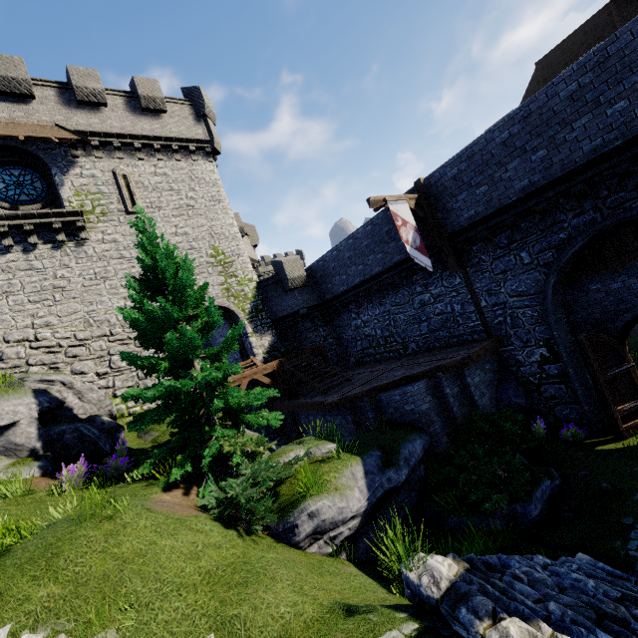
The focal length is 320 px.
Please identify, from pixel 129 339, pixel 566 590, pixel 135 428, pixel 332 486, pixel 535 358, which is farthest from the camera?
pixel 129 339

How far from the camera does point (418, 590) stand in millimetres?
4254

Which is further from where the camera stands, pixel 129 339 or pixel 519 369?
pixel 129 339

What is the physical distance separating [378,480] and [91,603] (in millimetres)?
5566

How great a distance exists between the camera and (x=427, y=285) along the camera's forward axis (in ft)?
48.2

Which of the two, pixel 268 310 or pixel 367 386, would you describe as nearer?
pixel 367 386

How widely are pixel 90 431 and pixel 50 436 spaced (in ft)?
3.01

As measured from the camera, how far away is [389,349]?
17.6 m

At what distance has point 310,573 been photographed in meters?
5.43

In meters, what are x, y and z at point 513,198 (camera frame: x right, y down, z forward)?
(6.50, -4.01, 10.64)

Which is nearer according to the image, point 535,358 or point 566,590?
point 566,590

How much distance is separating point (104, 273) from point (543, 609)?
18.5 meters

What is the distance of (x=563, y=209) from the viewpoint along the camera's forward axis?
10.1 meters

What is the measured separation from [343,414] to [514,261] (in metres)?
8.53

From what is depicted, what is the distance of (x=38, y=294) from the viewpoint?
550 inches

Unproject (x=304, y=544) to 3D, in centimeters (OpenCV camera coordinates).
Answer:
(-29, 451, 637)

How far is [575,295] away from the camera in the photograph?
442 inches

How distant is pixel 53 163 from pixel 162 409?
1515 cm

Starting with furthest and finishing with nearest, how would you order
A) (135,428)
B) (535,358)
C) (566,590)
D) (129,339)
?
(129,339) → (535,358) → (135,428) → (566,590)

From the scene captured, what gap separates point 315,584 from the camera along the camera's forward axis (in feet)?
16.9

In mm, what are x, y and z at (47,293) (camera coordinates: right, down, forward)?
(-12048, -1127, 14148)

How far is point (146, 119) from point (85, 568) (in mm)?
21243

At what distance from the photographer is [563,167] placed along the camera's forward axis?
9.48m
